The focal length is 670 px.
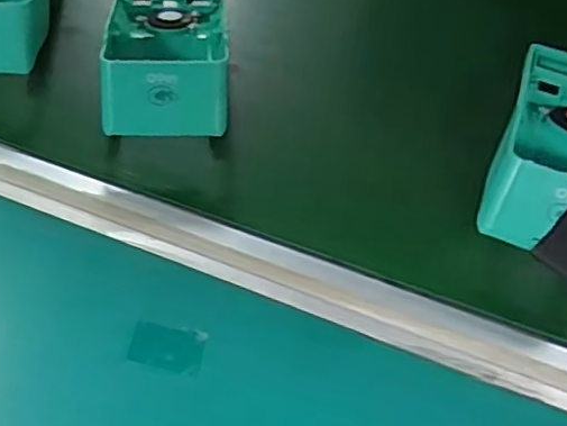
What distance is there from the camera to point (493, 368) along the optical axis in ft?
1.205

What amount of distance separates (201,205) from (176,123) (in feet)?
0.175

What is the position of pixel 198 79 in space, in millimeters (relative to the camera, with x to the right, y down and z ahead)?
(-53, -82, 409)

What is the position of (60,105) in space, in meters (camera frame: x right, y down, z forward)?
(-0.156, -0.075, 0.450)

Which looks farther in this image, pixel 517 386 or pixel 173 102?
pixel 173 102

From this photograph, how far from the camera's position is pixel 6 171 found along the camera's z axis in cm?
40.9

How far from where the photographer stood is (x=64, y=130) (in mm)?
436

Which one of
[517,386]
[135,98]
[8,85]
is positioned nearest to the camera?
[517,386]

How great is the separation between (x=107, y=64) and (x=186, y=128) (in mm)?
63

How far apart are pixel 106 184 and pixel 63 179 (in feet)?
0.090

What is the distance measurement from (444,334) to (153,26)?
0.918ft

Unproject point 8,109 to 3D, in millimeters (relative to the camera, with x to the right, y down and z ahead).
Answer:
(-190, -72, 443)

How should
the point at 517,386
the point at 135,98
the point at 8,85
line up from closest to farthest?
the point at 517,386
the point at 135,98
the point at 8,85

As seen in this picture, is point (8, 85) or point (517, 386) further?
point (8, 85)

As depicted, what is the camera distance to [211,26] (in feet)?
1.560

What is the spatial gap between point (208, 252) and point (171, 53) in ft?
0.507

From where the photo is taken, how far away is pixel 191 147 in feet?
1.438

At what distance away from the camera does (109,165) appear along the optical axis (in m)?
0.422

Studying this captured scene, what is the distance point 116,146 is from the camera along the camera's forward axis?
16.95 inches

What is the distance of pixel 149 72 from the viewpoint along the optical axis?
402mm

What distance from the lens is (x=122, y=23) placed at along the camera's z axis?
1.504 ft

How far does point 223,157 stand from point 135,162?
0.058 m
